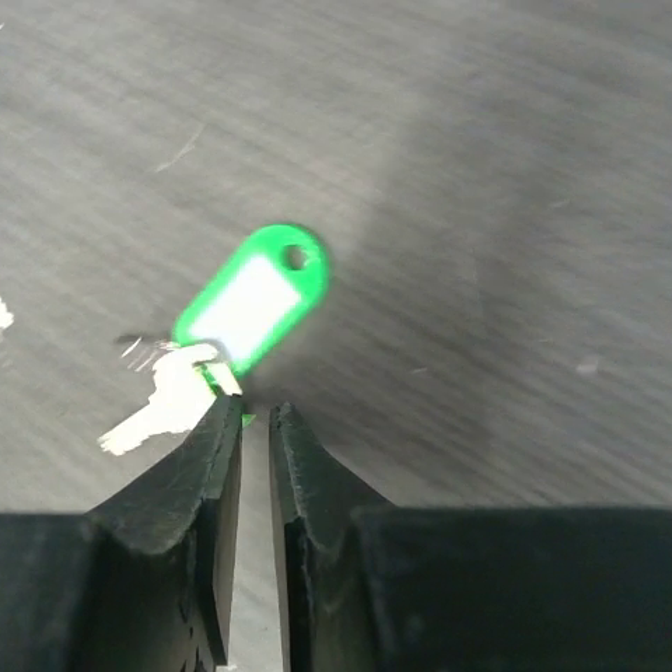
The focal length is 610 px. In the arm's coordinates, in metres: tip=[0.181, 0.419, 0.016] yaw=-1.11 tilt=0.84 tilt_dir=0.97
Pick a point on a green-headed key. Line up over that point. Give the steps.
Green-headed key: pixel (254, 297)
Where the gripper would land: (257, 414)
Gap right in the picture ≈ 0.002 m
Gap up in the picture ≈ 0.029 m
Picture right, in the arm's axes = (cos(yaw), sin(yaw)) = (cos(-1.11), sin(-1.11)) = (0.445, -0.896)
Picture up, in the arm's axes = (-sin(yaw), cos(yaw)) = (0.896, 0.445)
Move = gap right × picture right + gap up × picture up = 0.002 × (0.445, -0.896) + 0.029 × (0.896, 0.445) = (0.027, 0.011) m
Goal = tip + move = (0.181, 0.419) + (0.027, 0.011) = (0.208, 0.430) m
Length of the move = √(0.027² + 0.011²) = 0.029 m
Lined up to begin with (within 0.02 m)? 0.029 ≥ 0.02, so no
